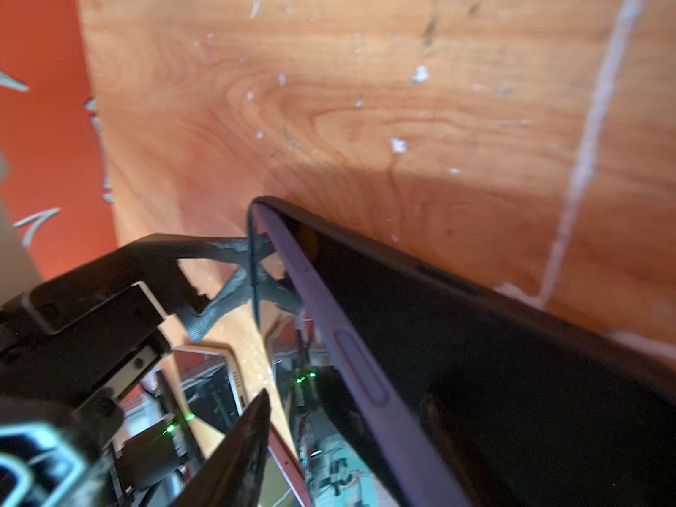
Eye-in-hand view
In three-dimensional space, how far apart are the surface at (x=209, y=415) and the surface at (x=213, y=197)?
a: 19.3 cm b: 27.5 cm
a
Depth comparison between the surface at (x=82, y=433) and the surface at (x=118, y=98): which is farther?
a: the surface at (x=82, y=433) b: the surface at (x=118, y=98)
b
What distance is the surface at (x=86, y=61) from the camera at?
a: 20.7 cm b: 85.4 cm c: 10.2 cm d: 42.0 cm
d
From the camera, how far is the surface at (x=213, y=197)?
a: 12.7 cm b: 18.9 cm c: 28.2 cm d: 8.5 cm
b
